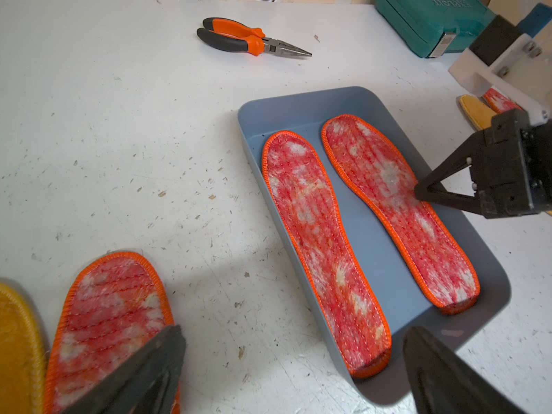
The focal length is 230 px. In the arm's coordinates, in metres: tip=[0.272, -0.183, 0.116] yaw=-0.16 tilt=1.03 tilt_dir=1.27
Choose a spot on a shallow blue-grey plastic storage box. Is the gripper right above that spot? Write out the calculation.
Shallow blue-grey plastic storage box: at (252, 118)
Where the gripper would land: (265, 344)
Offset right in the image ~ -0.032 m
Offset up in the image ~ 0.204 m
Image right, in the arm's axes = (cos(yaw), sin(yaw)) = (cos(-0.16), sin(-0.16)) = (0.987, -0.159)
Image up, in the arm's axes = (-sin(yaw), cos(yaw)) = (0.159, 0.987)
Move = offset right * image right + offset up * image up = -0.032 * (0.987, -0.159) + 0.204 * (0.159, 0.987) = (0.001, 0.206) m
New position = tip + move = (0.272, -0.183) + (0.001, 0.206) = (0.273, 0.023) m
Length of the move = sqrt(0.001**2 + 0.206**2) = 0.206 m
Lined up (within 0.02 m)? 0.206 >= 0.02, so no
